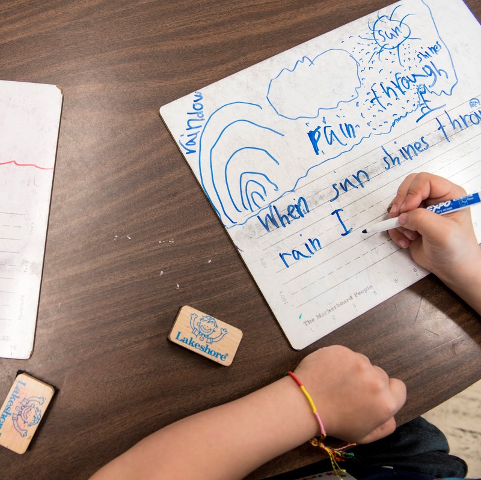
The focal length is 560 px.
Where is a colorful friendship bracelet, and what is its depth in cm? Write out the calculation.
Pixel: (320, 441)
Edges: (291, 372), (344, 473)
Span in the image = √((344 − 291)² + (473 − 372)²) = 114 px
Real span ≈ 8.4 cm
Distance from the camera = focal length × real span / span in the image = 560 × 8.4 / 114 = 41.3 cm
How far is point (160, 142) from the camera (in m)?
0.444
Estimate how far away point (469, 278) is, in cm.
43.2
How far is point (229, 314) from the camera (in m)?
0.425
